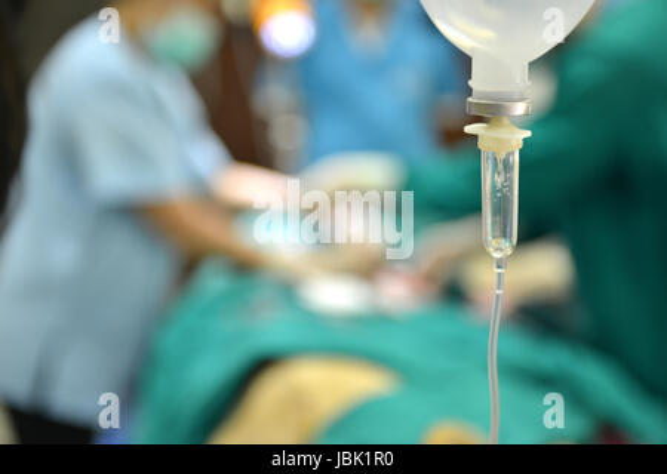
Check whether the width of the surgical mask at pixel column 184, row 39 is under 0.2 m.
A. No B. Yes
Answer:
B
